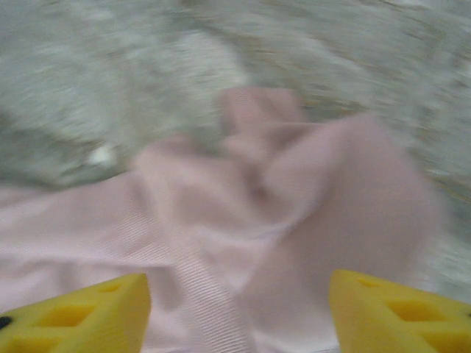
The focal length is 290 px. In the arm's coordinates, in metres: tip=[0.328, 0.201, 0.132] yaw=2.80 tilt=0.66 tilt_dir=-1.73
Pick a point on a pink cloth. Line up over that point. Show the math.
Pink cloth: pixel (239, 235)
Where the gripper would land: (258, 263)
Error right in the picture: about -0.010 m
Error up in the picture: about 0.017 m
Picture right, in the arm's axes = (cos(yaw), sin(yaw)) = (cos(2.80), sin(2.80)) = (-0.942, 0.335)
Picture up, in the arm's axes = (-sin(yaw), cos(yaw)) = (-0.335, -0.942)
Move = error right * picture right + error up * picture up = -0.010 * (-0.942, 0.335) + 0.017 * (-0.335, -0.942) = (0.004, -0.019) m
Goal = tip + move = (0.328, 0.201) + (0.004, -0.019) = (0.332, 0.182) m
Length of the move = sqrt(0.004^2 + (-0.019)^2) = 0.019 m
Lined up before the move (within 0.02 m)? 0.019 < 0.02, so yes
